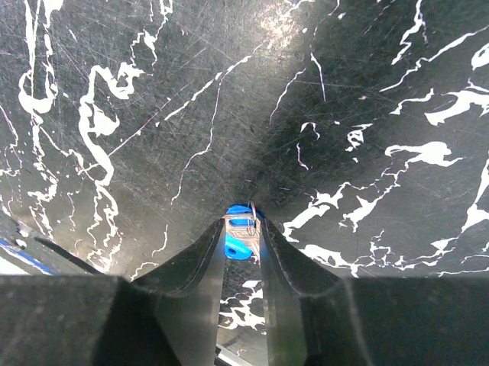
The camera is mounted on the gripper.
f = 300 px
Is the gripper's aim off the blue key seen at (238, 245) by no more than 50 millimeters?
yes
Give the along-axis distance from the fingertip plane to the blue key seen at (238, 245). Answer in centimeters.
0.8
